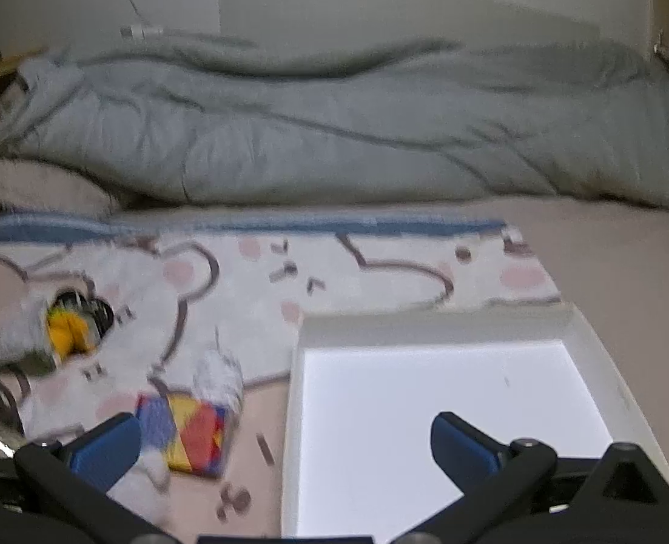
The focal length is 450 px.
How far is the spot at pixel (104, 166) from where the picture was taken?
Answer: 72.4 centimetres
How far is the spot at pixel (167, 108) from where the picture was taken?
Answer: 81.2 centimetres
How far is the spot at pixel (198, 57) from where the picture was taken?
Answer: 92.9 centimetres
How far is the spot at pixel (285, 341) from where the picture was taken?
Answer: 49.6 centimetres
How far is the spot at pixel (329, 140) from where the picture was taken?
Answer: 80.3 centimetres
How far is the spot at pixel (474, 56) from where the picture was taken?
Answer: 101.4 centimetres
